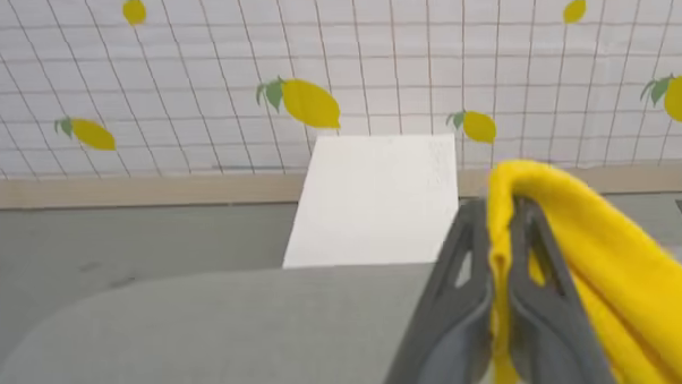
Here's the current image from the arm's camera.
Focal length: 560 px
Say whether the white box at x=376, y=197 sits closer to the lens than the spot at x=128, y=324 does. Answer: no
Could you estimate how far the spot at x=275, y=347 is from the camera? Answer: ~367 mm
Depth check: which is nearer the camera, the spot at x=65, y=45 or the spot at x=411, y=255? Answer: the spot at x=411, y=255
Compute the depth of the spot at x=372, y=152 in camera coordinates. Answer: ~855 mm
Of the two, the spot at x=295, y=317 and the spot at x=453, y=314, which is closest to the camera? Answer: the spot at x=453, y=314
